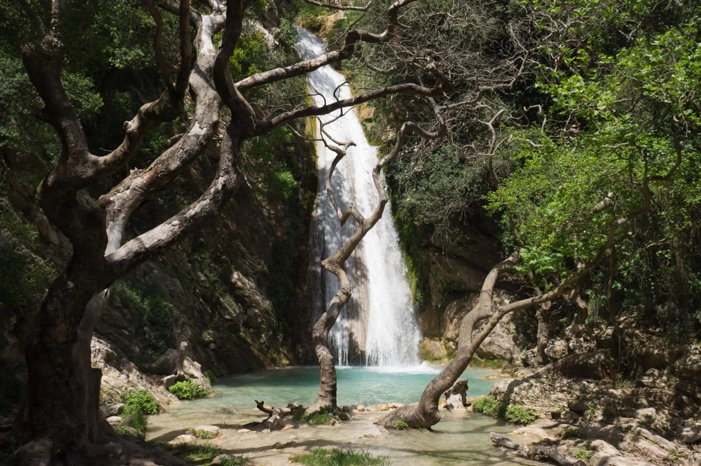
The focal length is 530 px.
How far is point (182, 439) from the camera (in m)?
7.250
